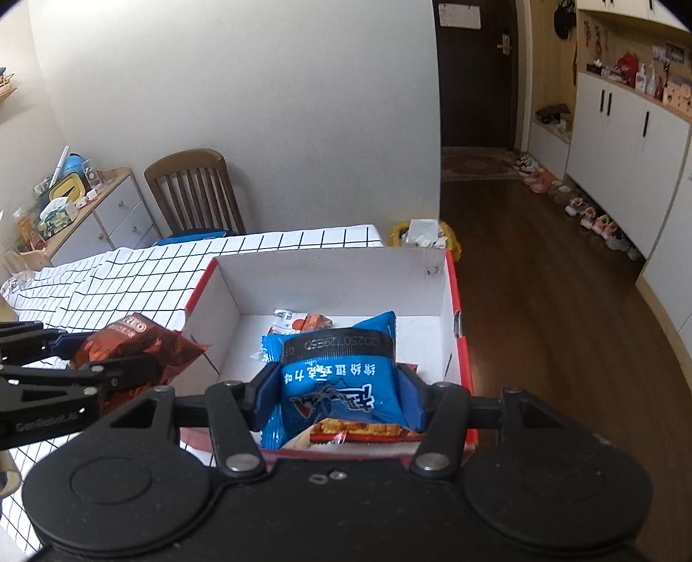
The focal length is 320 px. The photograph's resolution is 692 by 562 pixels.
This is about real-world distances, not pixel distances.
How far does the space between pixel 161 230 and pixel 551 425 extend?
1.590 meters

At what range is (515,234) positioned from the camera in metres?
1.642

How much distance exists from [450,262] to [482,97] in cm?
267.4

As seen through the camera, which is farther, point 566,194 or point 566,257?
point 566,194

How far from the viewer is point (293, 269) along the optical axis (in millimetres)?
368

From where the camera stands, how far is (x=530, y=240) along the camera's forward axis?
5.238 feet

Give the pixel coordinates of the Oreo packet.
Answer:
(130, 342)

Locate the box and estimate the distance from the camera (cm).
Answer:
(329, 277), 37.0 cm

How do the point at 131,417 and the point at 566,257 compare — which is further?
the point at 566,257

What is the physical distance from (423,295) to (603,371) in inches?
47.82

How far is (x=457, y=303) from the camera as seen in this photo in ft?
0.876

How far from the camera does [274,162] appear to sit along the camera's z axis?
3.719 feet

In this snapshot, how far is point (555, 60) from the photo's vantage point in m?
1.618

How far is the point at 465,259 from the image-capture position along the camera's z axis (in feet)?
5.096

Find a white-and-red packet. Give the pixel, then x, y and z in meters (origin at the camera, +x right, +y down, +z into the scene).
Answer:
[299, 320], at (-0.047, 0.031, 0.375)

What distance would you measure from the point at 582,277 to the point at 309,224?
1.419m

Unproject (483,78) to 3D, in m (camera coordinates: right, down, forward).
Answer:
(1.184, -1.771, 2.019)

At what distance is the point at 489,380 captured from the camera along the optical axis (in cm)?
108.0

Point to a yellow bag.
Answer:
(422,236)

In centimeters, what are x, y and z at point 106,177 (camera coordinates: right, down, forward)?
(-100.9, -50.3, 105.8)

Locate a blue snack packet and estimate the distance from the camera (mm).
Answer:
[342, 372], 118 mm

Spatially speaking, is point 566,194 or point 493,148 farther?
point 493,148
